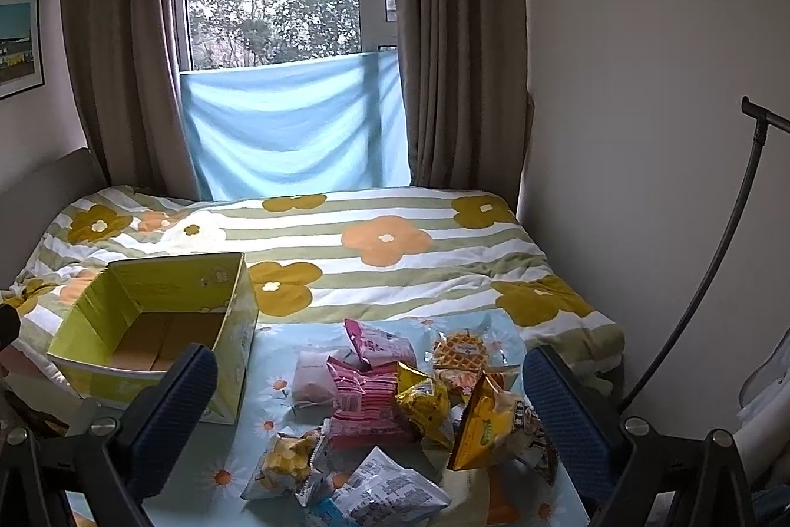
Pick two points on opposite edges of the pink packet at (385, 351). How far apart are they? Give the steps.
Physical size: about 9.1 cm
Opposite edges: (350, 339), (416, 362)
Size in pixels = sqrt((416 - 350)^2 + (362 - 339)^2) = 70 px
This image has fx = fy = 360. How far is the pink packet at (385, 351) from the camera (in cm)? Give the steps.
Depth = focal length * physical size / size in pixels = 360 * 9.1 / 70 = 46.8 cm
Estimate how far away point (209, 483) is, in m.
0.332
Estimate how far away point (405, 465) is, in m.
0.357
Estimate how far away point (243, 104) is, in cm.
147.2
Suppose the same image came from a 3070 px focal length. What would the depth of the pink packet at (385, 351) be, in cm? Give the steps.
Depth = focal length * physical size / size in pixels = 3070 * 9.1 / 70 = 399.1 cm
